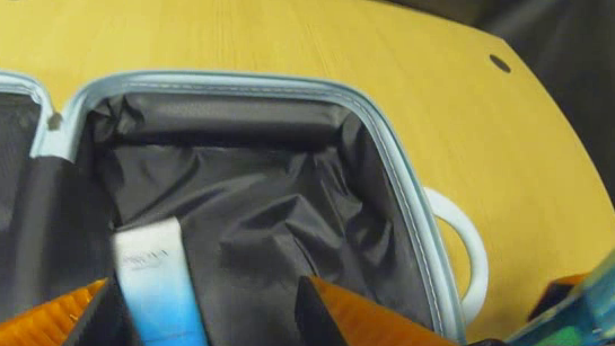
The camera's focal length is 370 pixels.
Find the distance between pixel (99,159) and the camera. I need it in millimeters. 223
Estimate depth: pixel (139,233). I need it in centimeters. 20.7
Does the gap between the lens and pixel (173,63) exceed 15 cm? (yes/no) Yes.
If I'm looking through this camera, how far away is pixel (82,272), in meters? 0.158
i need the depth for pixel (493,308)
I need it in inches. 11.8
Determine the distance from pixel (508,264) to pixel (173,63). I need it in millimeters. 434
